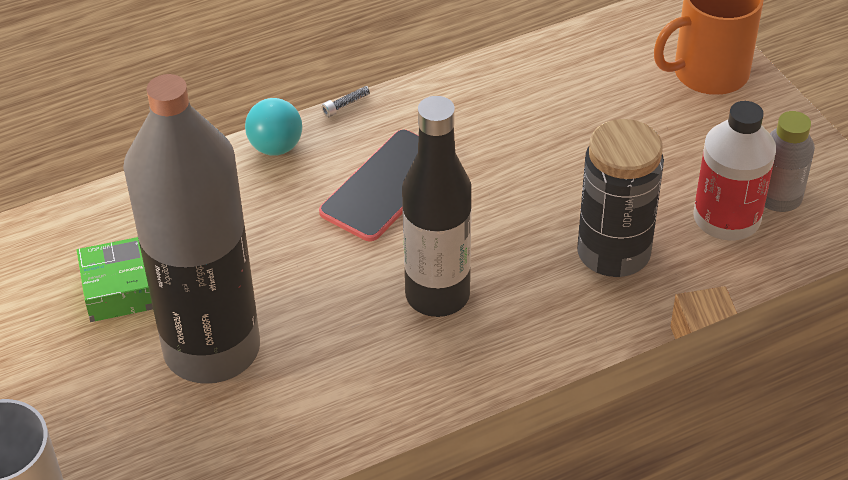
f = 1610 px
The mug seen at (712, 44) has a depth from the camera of 1.62 m.
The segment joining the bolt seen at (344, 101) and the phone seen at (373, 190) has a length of 0.13 m.
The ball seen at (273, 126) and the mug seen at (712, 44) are 0.45 m apart.
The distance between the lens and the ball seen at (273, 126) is 1.57 m.
